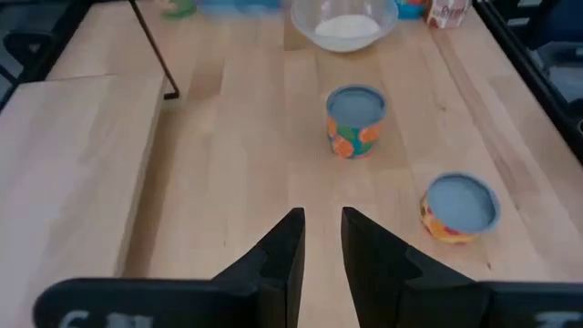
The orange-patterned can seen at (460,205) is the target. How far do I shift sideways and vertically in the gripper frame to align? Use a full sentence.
Aligning the claw with the orange-patterned can seen at (460,205) in the tool frame takes 14.9 centimetres right and 7.5 centimetres down.
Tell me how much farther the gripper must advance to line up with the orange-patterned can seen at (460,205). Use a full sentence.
The along-axis distance from the fingertips to the orange-patterned can seen at (460,205) works out to 15.5 centimetres.
